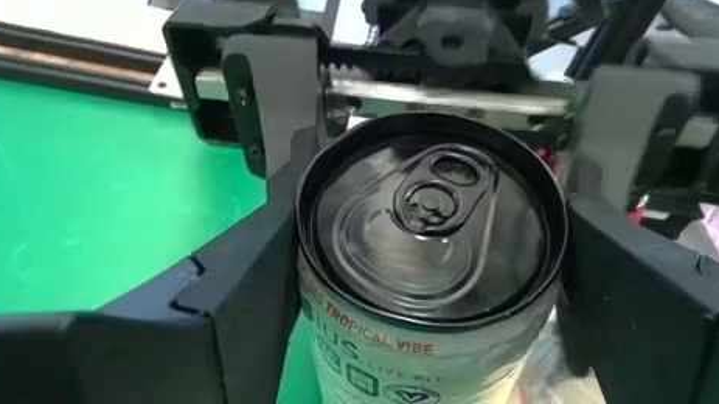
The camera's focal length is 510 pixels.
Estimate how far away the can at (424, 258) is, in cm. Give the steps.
True size ≈ 4.9 cm
Edge pixels: (300, 258), (562, 258)
Size in pixels = 562 - 300 = 262 px
Distance from the camera = focal length * true size / size in pixels = 510 * 4.9 / 262 = 9.5 cm
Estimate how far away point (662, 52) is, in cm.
16.6
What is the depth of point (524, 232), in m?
0.10
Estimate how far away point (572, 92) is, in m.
0.18
